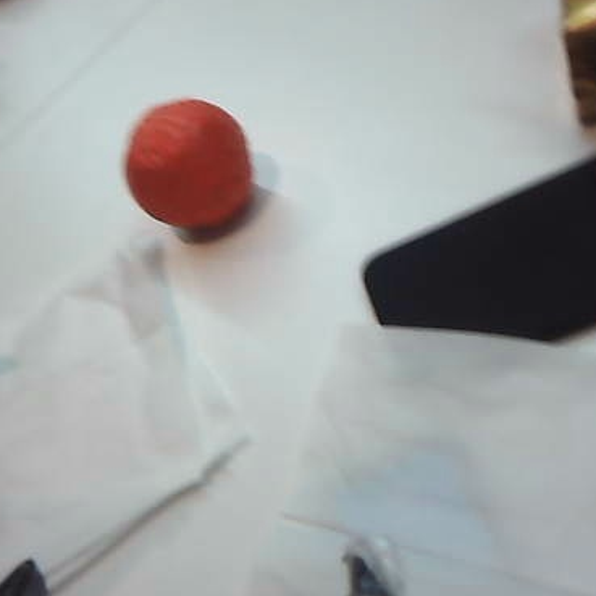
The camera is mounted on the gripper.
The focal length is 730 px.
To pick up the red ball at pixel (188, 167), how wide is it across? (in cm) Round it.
roughly 7 cm
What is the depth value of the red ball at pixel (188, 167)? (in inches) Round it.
roughly 16 in
